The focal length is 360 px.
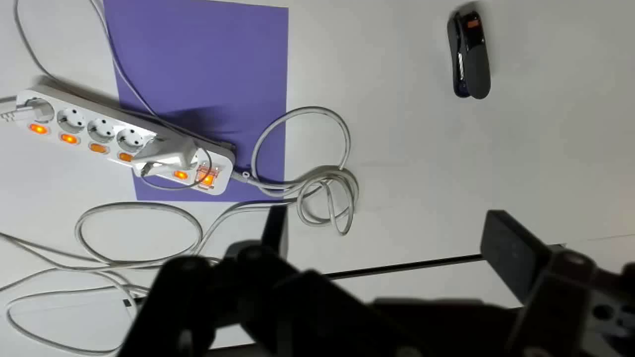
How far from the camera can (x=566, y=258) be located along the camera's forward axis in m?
0.12

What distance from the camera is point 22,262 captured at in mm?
683

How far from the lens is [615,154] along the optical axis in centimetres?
70.3

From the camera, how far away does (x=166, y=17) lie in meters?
0.53

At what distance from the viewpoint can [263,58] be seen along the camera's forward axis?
56.2 cm

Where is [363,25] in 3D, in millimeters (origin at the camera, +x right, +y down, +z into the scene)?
(67, -236, 554)

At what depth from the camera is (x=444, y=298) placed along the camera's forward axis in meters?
0.83

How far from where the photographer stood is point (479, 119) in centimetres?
64.3

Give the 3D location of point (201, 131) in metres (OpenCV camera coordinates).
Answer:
(-0.195, -0.081, 0.603)

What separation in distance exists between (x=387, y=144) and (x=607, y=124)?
41.5cm

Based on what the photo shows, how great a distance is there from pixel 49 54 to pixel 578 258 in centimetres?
66.9

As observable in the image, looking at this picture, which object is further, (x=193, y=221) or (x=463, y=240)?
(x=463, y=240)

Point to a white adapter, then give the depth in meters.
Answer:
[171,153], 0.498 meters

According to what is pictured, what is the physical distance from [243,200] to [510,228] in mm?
569

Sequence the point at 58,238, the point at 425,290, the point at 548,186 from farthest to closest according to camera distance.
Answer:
1. the point at 425,290
2. the point at 548,186
3. the point at 58,238

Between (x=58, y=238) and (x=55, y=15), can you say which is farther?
(x=58, y=238)

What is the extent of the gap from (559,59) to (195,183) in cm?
64.1

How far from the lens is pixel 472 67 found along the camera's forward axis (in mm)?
547

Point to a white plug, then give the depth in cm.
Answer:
[22,112], 51.0 cm
